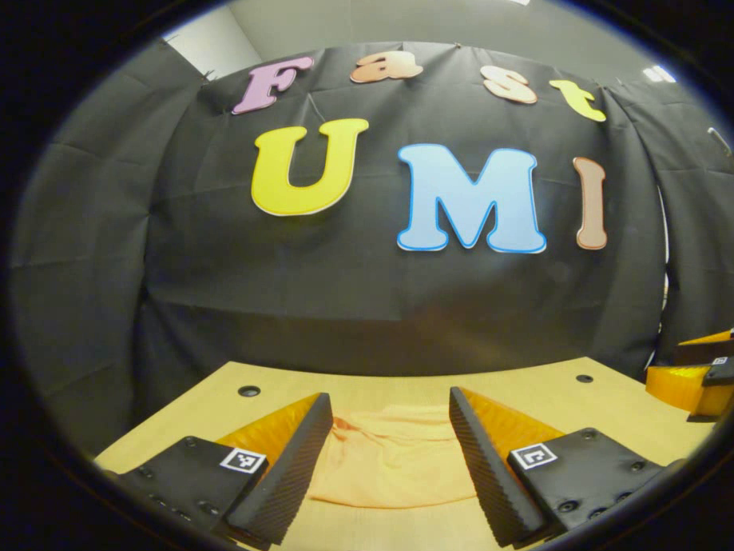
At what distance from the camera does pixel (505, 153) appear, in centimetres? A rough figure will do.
The depth of pixel (505, 153) is 57 centimetres.

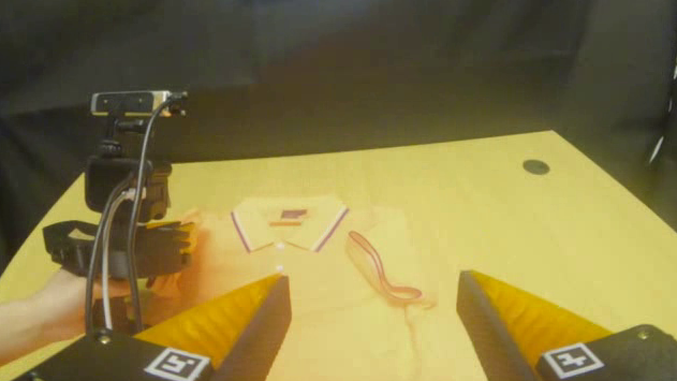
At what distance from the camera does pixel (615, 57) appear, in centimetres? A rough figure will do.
The depth of pixel (615, 57) is 49 centimetres.

